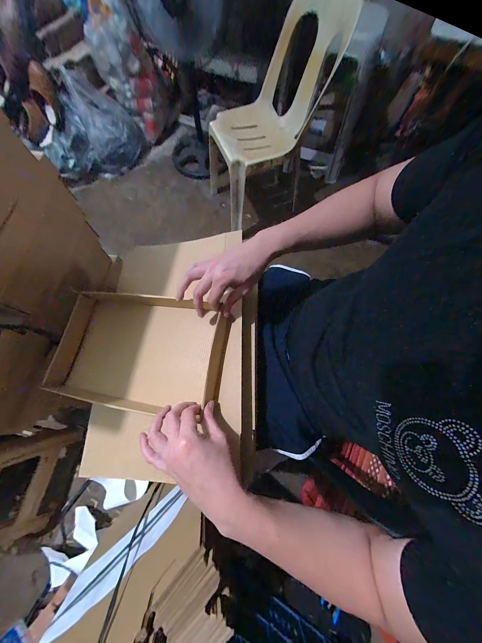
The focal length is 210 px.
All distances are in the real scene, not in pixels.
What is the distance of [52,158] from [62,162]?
6.6 cm

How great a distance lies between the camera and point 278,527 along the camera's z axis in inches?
10.53

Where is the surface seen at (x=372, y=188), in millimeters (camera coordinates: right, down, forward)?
(220, -223, 359)

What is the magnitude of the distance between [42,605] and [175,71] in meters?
2.400

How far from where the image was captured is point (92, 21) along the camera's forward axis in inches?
36.62

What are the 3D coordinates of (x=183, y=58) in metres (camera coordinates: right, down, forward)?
(-0.301, -1.368, 1.119)

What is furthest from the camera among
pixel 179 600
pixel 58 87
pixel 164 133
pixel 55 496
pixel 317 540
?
pixel 164 133

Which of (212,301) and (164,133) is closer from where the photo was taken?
(212,301)

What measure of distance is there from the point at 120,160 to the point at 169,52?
570 mm

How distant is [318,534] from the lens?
28.7cm

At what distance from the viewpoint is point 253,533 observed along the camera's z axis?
262 mm

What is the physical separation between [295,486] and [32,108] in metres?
2.123

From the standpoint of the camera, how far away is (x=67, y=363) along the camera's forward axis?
1.577ft

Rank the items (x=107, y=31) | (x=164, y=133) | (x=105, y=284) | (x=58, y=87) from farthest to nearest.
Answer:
(x=164, y=133) → (x=58, y=87) → (x=107, y=31) → (x=105, y=284)

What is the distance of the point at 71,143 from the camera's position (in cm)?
119.0

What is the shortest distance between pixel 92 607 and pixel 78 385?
436 millimetres

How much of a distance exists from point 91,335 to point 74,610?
1.896 feet

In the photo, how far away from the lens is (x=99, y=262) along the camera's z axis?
2.365 feet

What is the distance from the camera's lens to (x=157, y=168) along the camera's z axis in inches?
52.91

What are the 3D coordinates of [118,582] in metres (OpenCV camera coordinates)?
(-0.250, 0.533, 0.439)

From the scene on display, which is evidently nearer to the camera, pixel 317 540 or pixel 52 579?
pixel 317 540

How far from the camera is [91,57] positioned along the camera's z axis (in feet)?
3.485

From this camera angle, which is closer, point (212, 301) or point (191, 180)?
point (212, 301)
